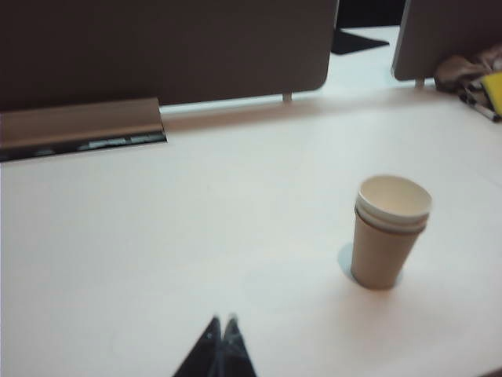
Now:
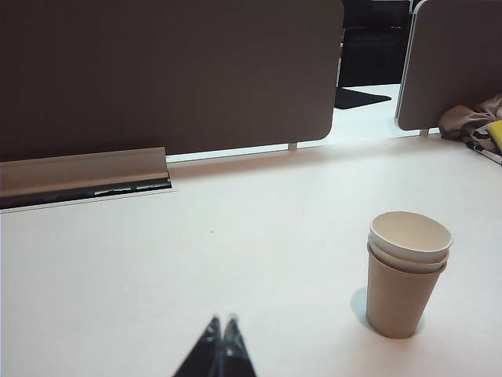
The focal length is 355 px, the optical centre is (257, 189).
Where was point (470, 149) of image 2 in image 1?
[463, 102]
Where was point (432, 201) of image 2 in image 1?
[421, 157]
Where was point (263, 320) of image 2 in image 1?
[257, 273]
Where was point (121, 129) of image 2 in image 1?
[111, 79]
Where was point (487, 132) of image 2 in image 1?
[481, 85]
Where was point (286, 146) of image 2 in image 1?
[281, 97]
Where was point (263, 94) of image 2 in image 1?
[257, 43]
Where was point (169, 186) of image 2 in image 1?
[164, 139]
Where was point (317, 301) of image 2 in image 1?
[306, 256]
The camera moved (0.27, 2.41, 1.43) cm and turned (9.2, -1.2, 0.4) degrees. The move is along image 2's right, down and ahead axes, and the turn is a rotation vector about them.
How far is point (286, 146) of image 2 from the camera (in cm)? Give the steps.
Same point in image 1: (281, 97)
Lens distortion: small
With the camera's turn undone = (281, 97) rotated by (-9.2, 1.2, -0.4) degrees = (287, 156)
Parallax in y = 156 - 146 = 10 px
Pixels from centre = 156 - 189 = -33 px
Depth = (focal length * move down - pixels from centre * move ahead) / parallax = (355 * 2.41 - (-33) * 1.43) / 10 = (855.55 - (-47.19)) / 10 = 902.74 / 10 = 90.3 cm
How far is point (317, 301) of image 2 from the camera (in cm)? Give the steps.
Same point in image 1: (306, 256)
Lens distortion: small
With the camera's turn undone = (306, 256) rotated by (-9.2, 1.2, -0.4) degrees = (317, 317)
Parallax in y = 317 - 301 = 16 px
Pixels from centre = 317 - 189 = 128 px
Depth = (focal length * move down - pixels from centre * move ahead) / parallax = (355 * 2.41 - 128 * 1.43) / 16 = (855.55 - 183.04) / 16 = 672.51 / 16 = 42.0 cm
